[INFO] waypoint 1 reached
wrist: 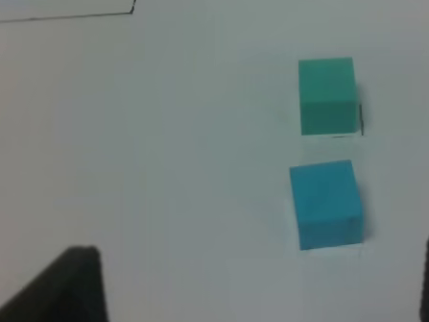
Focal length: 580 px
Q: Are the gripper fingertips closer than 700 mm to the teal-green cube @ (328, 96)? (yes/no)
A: yes
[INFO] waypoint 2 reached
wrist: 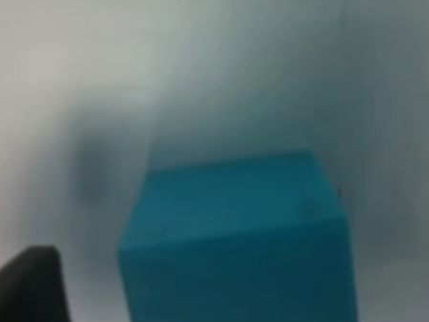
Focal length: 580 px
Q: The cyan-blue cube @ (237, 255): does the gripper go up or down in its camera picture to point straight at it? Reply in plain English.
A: The gripper, to aim squarely at the cyan-blue cube @ (237, 255), must move in the image up.
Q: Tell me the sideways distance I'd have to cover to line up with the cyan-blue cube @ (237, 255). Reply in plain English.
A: With respect to the gripper tips, the lateral displacement of the cyan-blue cube @ (237, 255) is 3 mm to the left.
